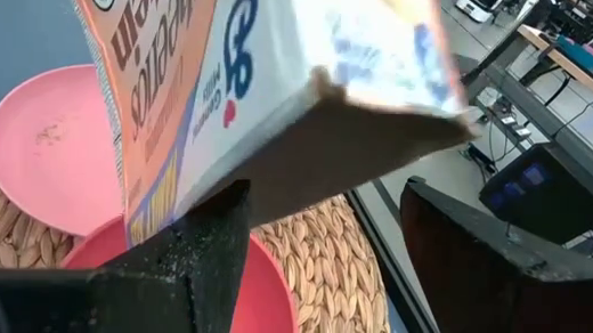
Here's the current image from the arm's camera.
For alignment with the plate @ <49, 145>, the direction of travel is left.
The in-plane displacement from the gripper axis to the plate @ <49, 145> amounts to 8.5 inches to the left and 2.6 inches down.
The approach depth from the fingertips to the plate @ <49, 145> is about 7.6 inches.
